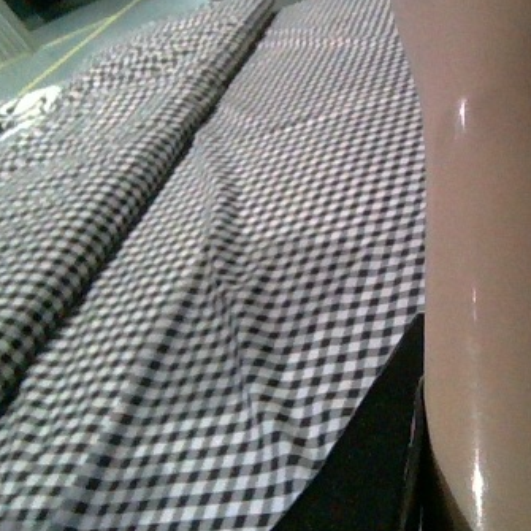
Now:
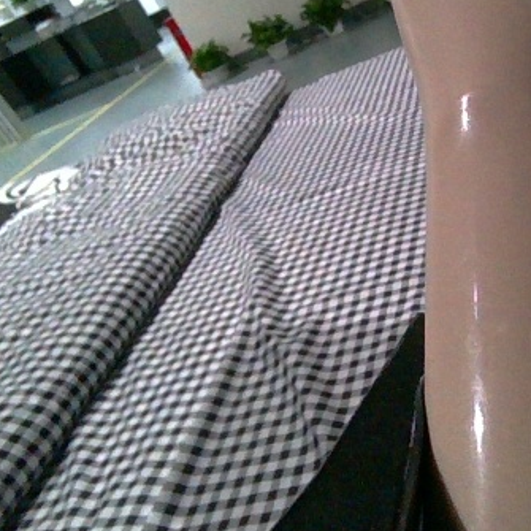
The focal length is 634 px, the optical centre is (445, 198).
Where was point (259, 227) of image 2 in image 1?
[227, 159]
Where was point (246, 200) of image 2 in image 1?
[219, 129]
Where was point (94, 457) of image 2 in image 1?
[42, 398]
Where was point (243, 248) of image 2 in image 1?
[209, 181]
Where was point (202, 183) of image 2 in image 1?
[174, 109]
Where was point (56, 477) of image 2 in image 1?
[5, 417]
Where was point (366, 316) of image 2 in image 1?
[319, 263]
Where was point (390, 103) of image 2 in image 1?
[375, 26]
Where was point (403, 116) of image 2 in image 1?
[386, 40]
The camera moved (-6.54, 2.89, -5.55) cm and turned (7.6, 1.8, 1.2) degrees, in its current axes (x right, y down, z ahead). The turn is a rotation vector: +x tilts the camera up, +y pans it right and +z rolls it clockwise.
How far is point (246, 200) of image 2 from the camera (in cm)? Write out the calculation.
Same point in image 1: (219, 129)
Lens distortion: small
Without the rotation = (219, 129) rotated by (-7.6, -1.8, -1.2) degrees = (197, 218)
Parallax in x = 197 - 246 = -49 px
Pixels from centre = 197 - 445 = -248 px
Depth = (focal length * move right - pixels from centre * move ahead) / parallax = (634 * (-6.54) - (-248) * (-5.55)) / (-49) = (-4146.36 - 1376.4) / (-49) = -5522.76 / (-49) = 112.7 cm
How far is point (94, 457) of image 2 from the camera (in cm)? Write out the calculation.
Same point in image 1: (42, 398)
Lens distortion: small
Without the rotation = (42, 398) rotated by (-7.6, -1.8, -1.2) degrees = (-4, 510)
Parallax in x = -4 - 94 = -98 px
Pixels from centre = -4 - 445 = -449 px
Depth = (focal length * move right - pixels from centre * move ahead) / parallax = (634 * (-6.54) - (-449) * (-5.55)) / (-98) = (-4146.36 - 2491.95) / (-98) = -6638.31 / (-98) = 67.7 cm
